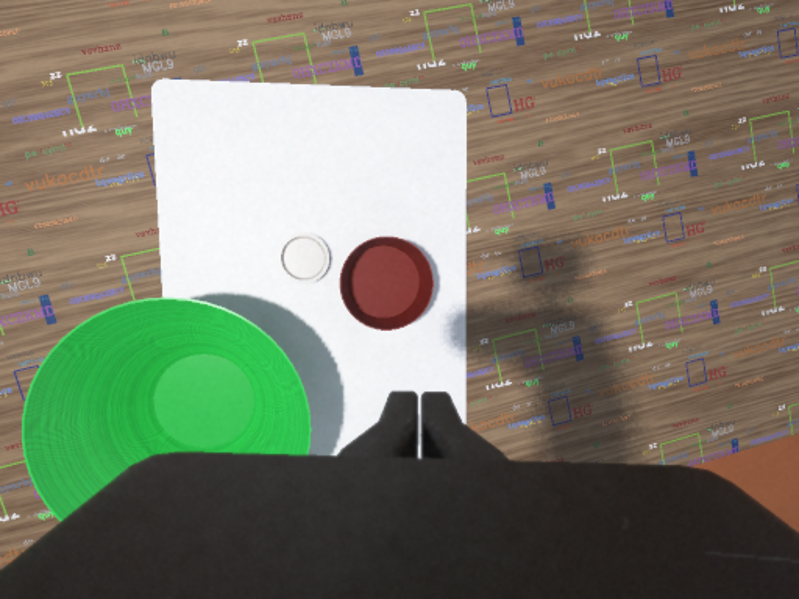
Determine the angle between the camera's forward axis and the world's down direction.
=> 9 deg
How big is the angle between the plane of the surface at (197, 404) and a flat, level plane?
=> 0 deg
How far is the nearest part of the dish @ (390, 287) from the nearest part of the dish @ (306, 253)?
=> 2 cm
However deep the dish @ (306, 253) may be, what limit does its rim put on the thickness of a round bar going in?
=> 5 cm
